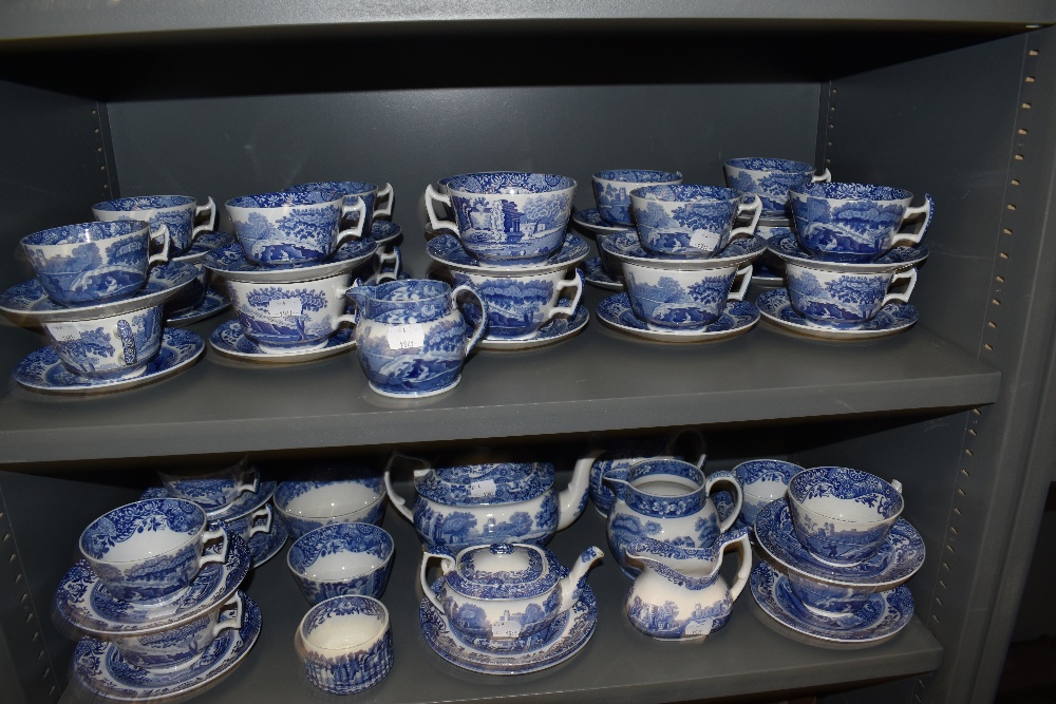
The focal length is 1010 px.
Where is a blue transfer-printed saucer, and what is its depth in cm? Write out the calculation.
Position in the image: (144, 617)
Edge pixels: (61, 613), (245, 575)
Apparent span = √((245 − 61)² + (613 − 575)²) = 188 px
Real span ≈ 15.7 cm
Distance = focal length × real span / apparent span = 1010 × 15.7 / 188 = 84.3 cm
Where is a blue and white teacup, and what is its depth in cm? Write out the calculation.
Position in the image: (506, 213)
Edge pixels: (426, 208), (568, 217)
Apparent span = √((568 − 426)² + (217 − 208)²) = 142 px
Real span ≈ 11.7 cm
Distance = focal length × real span / apparent span = 1010 × 11.7 / 142 = 83.2 cm
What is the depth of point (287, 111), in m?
1.007
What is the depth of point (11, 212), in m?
0.813
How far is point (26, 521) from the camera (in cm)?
83.0
